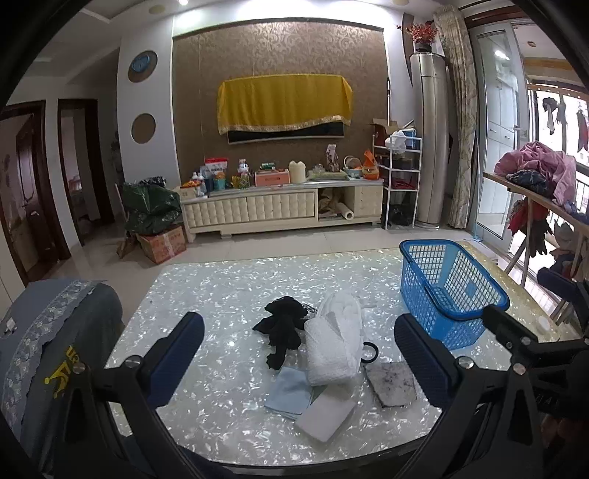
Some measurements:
**Question:** Taking depth into account, what's the distance between the spot at pixel 202,412 and the spot at pixel 261,178 in centimetres? Leave out the unit.
**Answer:** 156

**Question:** the depth at the spot at pixel 202,412 in centimetres? Leave out the unit.
**Answer:** 27

**Question:** Say the depth of the spot at pixel 357,149. Measure in centimetres. Leave out the unit.
**Answer:** 187

**Question:** depth from camera for the spot at pixel 362,94
Measure in centimetres. Leave out the unit.
**Answer:** 165

**Question:** Distance, the spot at pixel 362,94 to the spot at pixel 134,172 in centimetres? Leave out the unit.
**Answer:** 231

